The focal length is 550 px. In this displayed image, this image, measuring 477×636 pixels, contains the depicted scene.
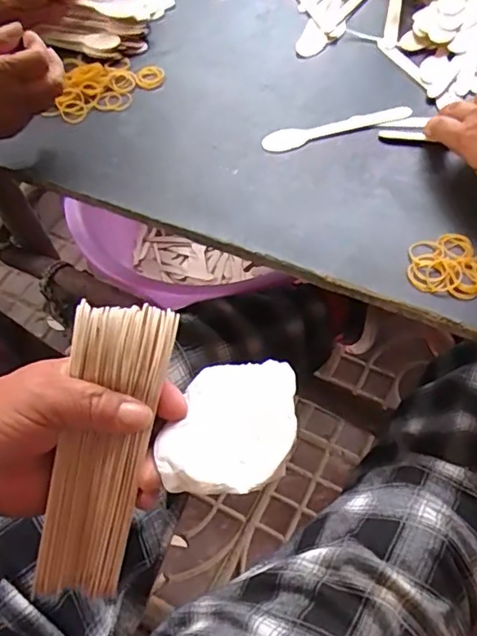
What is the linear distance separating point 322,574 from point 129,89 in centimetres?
53.1

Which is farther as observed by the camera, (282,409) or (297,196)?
(297,196)

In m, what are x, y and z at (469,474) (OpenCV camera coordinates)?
(0.198, 0.135, 0.464)

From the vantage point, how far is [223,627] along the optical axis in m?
0.379

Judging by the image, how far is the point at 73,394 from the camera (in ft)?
0.892

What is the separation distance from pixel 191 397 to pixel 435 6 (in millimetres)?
595

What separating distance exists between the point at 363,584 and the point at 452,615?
0.229 ft

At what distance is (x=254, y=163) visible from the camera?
0.554 metres

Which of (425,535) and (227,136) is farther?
(227,136)

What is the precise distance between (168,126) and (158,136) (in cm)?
1.6

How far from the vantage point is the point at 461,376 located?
23.07 inches

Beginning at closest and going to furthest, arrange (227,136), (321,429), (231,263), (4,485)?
1. (4,485)
2. (227,136)
3. (321,429)
4. (231,263)

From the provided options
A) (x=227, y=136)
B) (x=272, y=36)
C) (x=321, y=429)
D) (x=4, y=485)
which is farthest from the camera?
(x=321, y=429)

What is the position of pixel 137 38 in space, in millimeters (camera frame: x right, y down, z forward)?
(-117, -325, 658)

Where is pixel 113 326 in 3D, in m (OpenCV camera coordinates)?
(-0.066, 0.005, 0.287)

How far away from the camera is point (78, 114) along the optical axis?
0.610m

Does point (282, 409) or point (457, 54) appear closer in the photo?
point (282, 409)

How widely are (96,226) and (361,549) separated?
76.7cm

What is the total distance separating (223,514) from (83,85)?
0.579 m

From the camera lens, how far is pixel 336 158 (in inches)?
21.37

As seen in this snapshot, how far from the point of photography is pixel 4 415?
264mm

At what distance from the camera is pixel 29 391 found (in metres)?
0.269

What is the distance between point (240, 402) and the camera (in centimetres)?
29.1
